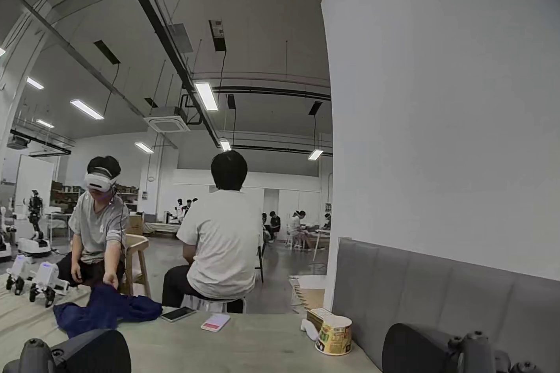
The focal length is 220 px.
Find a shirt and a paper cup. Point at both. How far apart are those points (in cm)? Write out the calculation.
Shirt: pixel (222, 223), depth ≈ 114.6 cm
Paper cup: pixel (335, 342), depth ≈ 64.2 cm
Difference in the image plane ≈ 58.4 cm
Depth difference = 114.6 - 64.2 = 50.4 cm
Straight-line distance = √(difference in the image plane² + depth difference²) = √(58.4² + 50.4²) = 77.1 cm
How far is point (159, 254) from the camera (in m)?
4.837
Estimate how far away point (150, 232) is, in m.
7.756
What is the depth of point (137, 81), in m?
5.937
